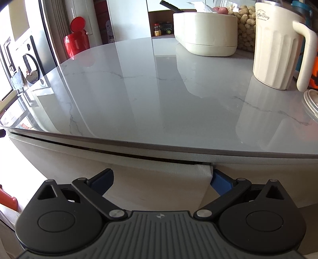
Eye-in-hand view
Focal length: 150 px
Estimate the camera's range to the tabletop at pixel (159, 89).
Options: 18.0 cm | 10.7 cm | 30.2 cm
18.0 cm
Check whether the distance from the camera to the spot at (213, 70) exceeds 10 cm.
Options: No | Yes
Yes
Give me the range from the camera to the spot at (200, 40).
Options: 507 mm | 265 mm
265 mm
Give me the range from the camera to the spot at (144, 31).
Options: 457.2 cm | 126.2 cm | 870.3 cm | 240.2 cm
126.2 cm
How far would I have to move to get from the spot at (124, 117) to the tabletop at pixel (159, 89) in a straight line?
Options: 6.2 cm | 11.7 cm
6.2 cm
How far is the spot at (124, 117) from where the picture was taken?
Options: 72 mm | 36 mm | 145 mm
145 mm
